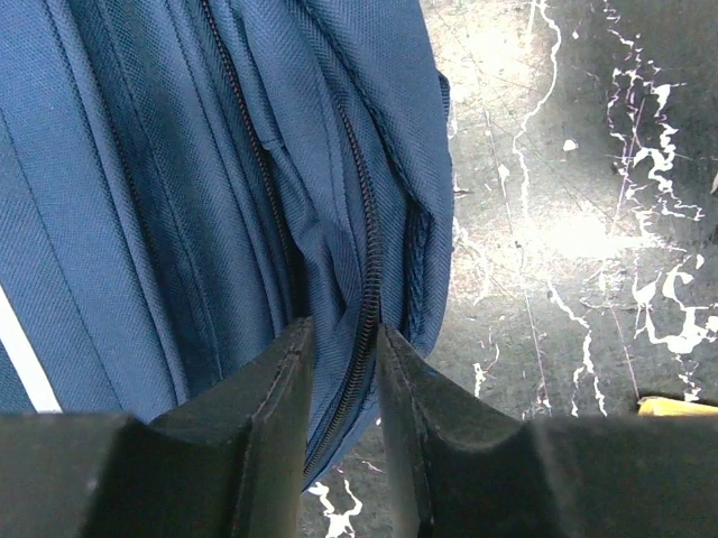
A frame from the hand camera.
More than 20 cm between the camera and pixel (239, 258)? no
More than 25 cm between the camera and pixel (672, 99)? no
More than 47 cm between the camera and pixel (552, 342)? no
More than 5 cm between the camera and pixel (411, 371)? yes
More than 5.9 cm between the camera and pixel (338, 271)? yes
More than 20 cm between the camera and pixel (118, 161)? no
